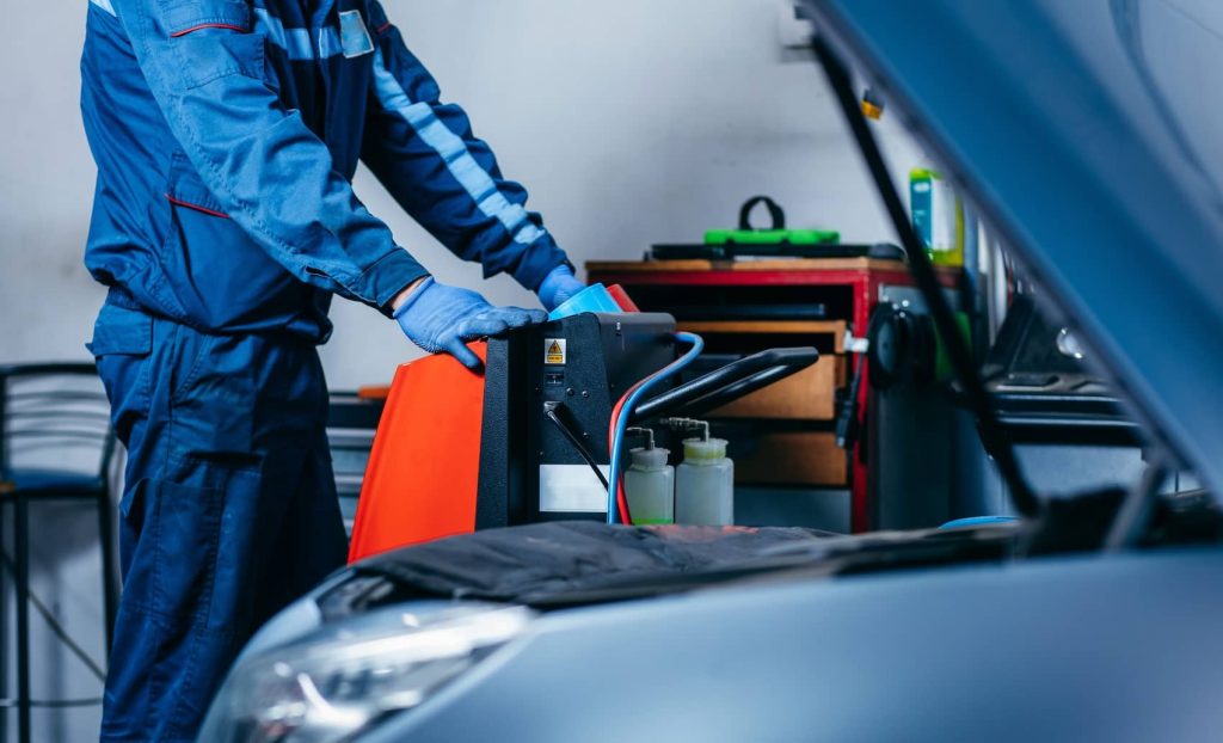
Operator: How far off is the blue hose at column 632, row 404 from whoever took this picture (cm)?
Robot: 289 cm
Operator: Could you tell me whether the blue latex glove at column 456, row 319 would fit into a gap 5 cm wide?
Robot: No
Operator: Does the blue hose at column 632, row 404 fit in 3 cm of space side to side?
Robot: Yes
